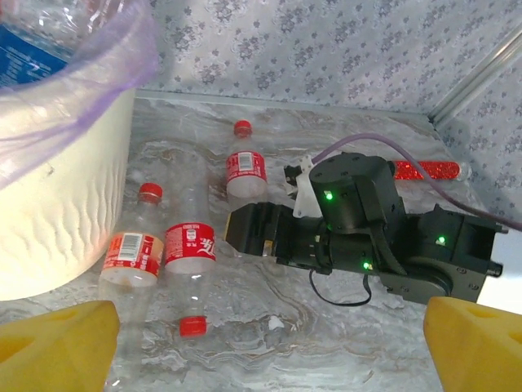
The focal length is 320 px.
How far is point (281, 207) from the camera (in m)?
0.365
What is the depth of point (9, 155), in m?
0.141
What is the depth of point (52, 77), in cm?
15.3
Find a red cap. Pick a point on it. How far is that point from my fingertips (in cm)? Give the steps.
Where the fingertips would meet: pixel (269, 317), depth ≈ 9.3 cm
Red cap: pixel (192, 327), depth ≈ 35.4 cm
Ahead = object depth - fingertip depth = 35.4 - 9.3 = 26.1 cm
Right of the fingertips ≈ -8.1 cm
Down from the fingertips ≈ 11.0 cm
Straight-line distance = √(ahead² + right² + down²) = √(26.1² + (-8.1)² + 11.0²) = 29.5 cm
